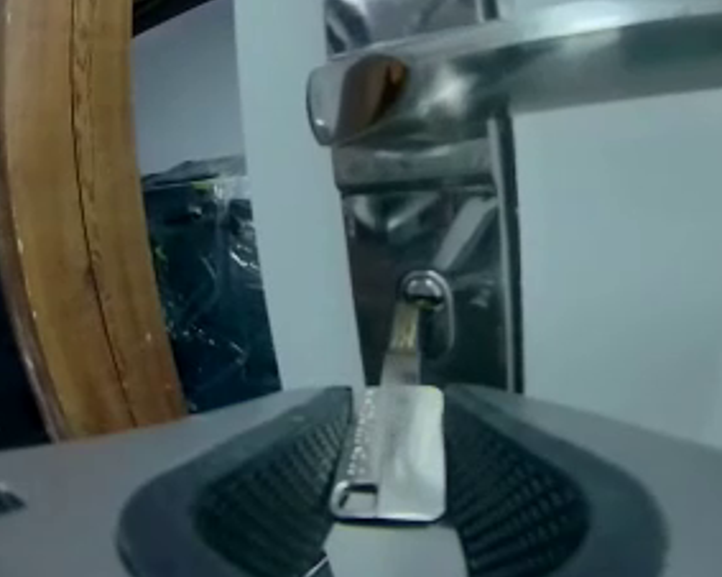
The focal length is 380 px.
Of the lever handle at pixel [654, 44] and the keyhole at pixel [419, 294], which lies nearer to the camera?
the lever handle

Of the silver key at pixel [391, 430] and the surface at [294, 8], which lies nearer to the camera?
the silver key at pixel [391, 430]

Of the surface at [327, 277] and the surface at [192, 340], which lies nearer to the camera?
the surface at [327, 277]

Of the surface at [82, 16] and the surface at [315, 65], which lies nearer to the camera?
the surface at [315, 65]

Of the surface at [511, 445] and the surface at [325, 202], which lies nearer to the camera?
the surface at [511, 445]

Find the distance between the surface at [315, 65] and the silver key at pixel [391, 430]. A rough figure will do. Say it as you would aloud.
fourteen centimetres

